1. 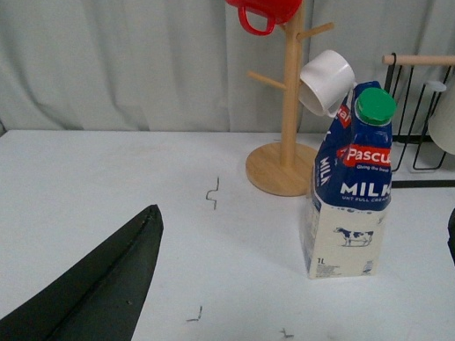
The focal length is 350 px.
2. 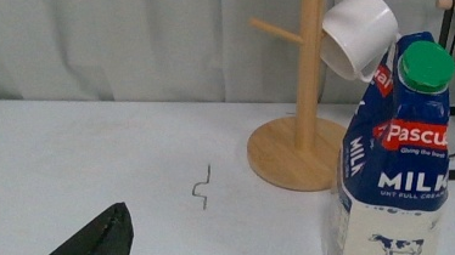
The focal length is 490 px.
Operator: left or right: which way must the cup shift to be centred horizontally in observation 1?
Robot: left
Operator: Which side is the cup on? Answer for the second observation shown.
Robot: right
